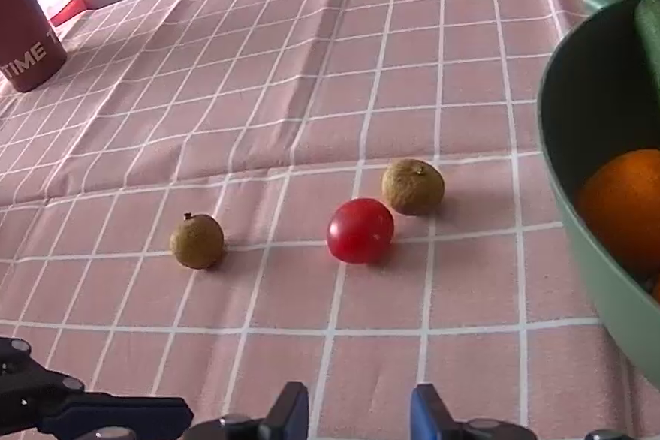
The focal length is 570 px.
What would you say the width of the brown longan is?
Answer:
about 1.1 in
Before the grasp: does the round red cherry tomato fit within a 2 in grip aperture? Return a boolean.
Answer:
true
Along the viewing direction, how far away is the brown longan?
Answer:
about 9.3 in
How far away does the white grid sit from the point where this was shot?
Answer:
about 13.7 in
